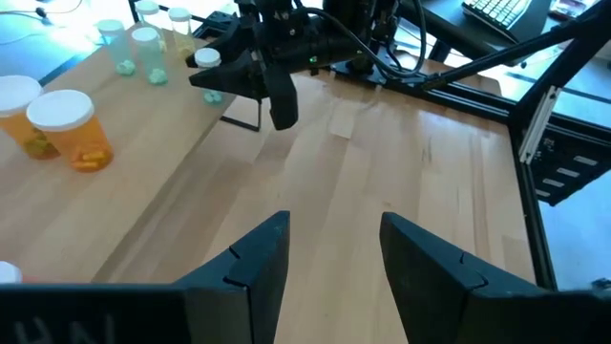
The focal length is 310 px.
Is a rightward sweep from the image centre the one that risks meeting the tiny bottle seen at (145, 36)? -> no
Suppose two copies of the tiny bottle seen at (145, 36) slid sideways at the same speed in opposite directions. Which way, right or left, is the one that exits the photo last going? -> right
